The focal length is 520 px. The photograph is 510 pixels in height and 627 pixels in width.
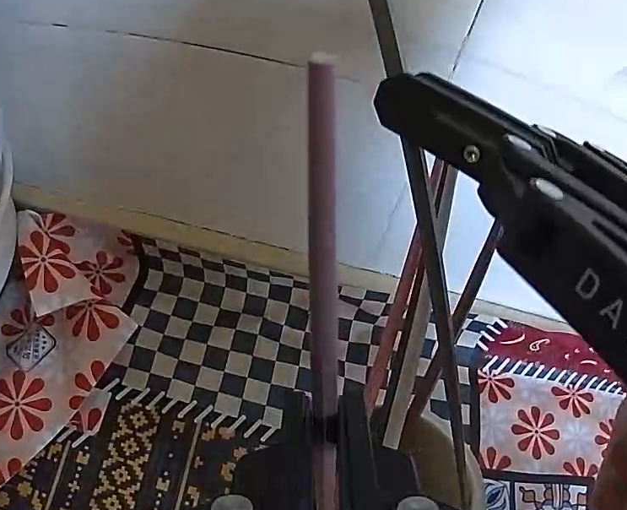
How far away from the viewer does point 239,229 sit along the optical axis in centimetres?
32.0

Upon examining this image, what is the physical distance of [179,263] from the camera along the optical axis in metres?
0.332

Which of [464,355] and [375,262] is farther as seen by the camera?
[464,355]

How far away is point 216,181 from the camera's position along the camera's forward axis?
29.5 cm

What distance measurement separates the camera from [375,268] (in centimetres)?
32.4

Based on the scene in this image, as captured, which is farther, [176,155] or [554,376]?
[554,376]

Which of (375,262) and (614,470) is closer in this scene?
(614,470)

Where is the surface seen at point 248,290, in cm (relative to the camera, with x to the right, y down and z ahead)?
(-4.3, 2.3, 34.0)

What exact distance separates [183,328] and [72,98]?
16.0 centimetres

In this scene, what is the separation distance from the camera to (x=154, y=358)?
30.8cm

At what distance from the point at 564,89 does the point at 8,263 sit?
30.4cm

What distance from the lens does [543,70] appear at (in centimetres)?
20.8

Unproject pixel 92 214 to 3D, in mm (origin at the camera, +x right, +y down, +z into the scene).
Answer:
(-146, -28, 322)

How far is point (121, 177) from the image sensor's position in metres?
0.303

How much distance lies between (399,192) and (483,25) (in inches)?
4.15

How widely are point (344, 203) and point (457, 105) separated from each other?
0.519 feet

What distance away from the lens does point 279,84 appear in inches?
9.48

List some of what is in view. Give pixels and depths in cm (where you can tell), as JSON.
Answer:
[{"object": "matte mauve chopstick", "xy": [323, 239]}, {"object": "patterned cloth", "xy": [191, 315], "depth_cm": 33.3}, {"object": "beige holder cup", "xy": [444, 458], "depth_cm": 21.2}]
